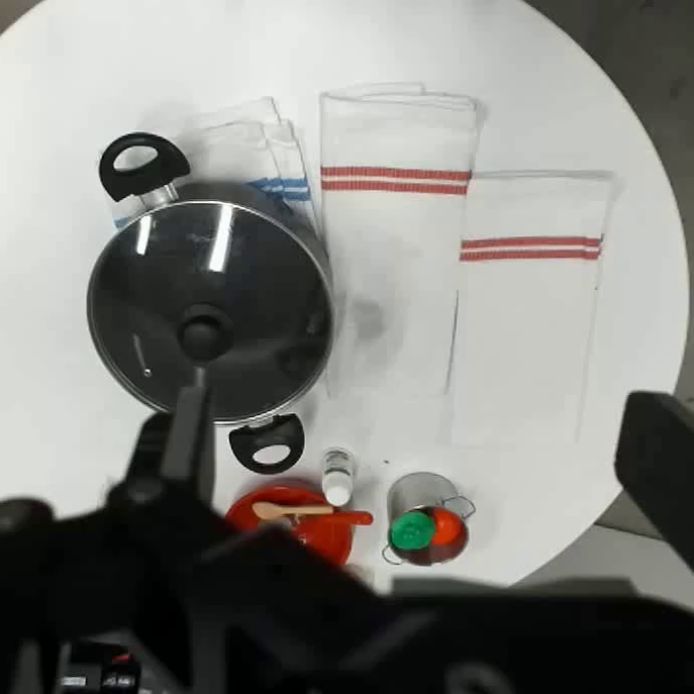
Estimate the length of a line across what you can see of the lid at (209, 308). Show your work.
Physical span: about 24.4 cm
Edge pixels: (90, 282), (330, 336)
Span in pixels = sqrt((330 - 90)^2 + (336 - 282)^2) = 246 px
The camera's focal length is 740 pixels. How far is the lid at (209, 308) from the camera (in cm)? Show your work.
Depth = focal length * physical span / span in pixels = 740 * 24.4 / 246 = 73.4 cm
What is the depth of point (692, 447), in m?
0.134
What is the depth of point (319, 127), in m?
0.746
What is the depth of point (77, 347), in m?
0.902
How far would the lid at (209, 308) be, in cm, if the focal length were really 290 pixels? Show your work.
Depth = focal length * physical span / span in pixels = 290 * 24.4 / 246 = 28.8 cm
